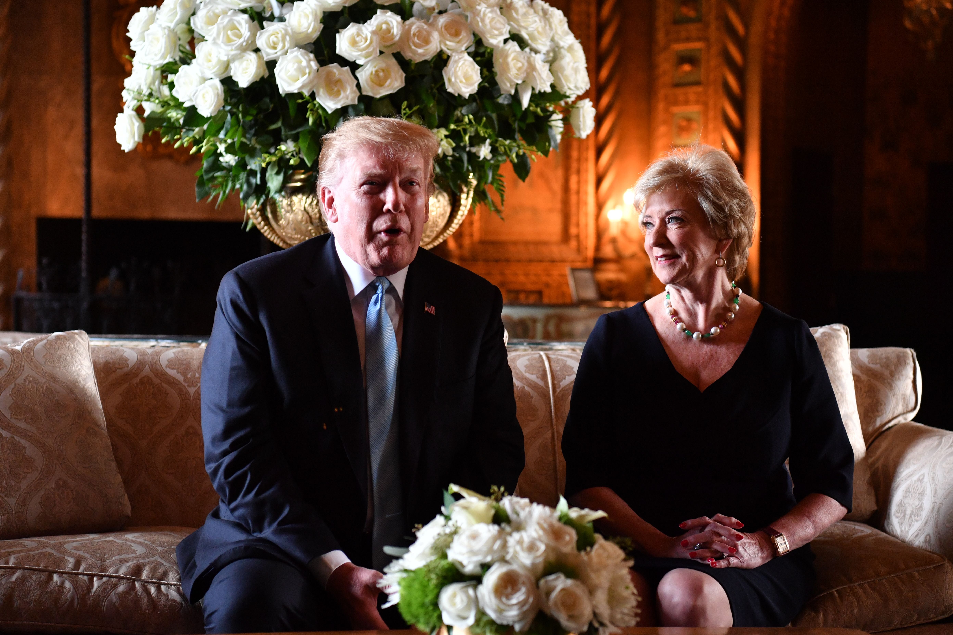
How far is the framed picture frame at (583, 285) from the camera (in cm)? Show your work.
Opposite edges: (583, 268), (583, 303)
Physical span ≈ 29.7 cm
Span in the image = 303 - 268 = 35 px
Focal length ≈ 820 px
Distance = focal length * physical span / span in the image = 820 * 29.7 / 35 = 695.8 cm
